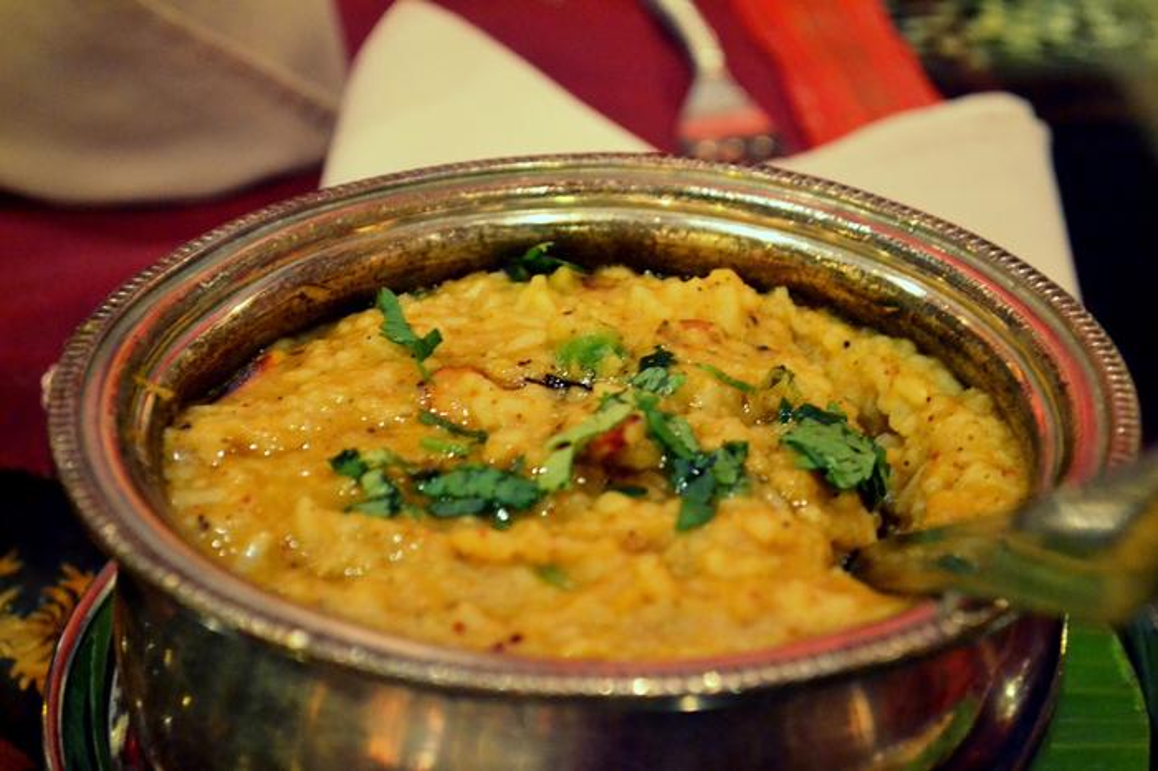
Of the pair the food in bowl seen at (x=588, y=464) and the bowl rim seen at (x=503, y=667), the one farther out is the food in bowl.
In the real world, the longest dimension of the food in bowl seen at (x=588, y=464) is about 13 cm.
